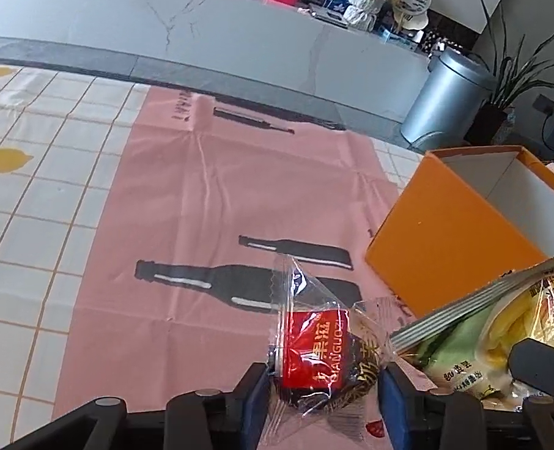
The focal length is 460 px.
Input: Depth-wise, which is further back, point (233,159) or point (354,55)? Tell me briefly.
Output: point (354,55)
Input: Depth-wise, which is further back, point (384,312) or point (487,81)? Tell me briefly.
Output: point (487,81)
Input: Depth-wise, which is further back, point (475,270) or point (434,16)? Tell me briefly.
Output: point (434,16)
